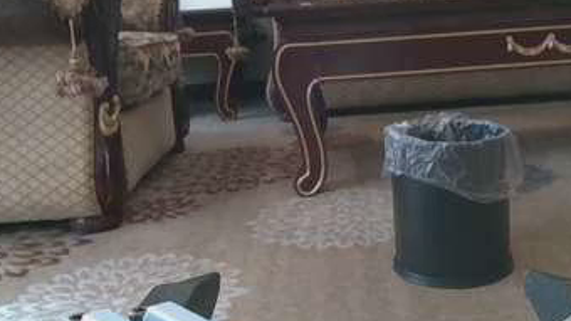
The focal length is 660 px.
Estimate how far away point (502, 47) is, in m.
1.726
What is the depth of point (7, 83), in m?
1.460
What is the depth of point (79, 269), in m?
1.369
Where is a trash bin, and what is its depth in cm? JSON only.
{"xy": [455, 167], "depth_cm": 110.7}
